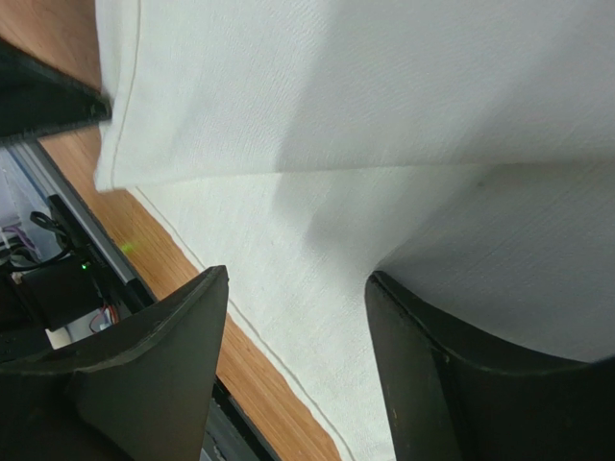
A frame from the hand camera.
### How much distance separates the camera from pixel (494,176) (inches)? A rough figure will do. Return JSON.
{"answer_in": 4}

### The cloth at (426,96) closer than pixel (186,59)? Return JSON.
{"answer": true}

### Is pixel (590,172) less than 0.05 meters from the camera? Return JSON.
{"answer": false}

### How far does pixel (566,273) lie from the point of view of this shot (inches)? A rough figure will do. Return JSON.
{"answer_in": 4}

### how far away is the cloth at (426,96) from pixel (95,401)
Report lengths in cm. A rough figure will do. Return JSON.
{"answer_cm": 9}

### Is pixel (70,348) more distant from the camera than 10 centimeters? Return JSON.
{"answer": false}

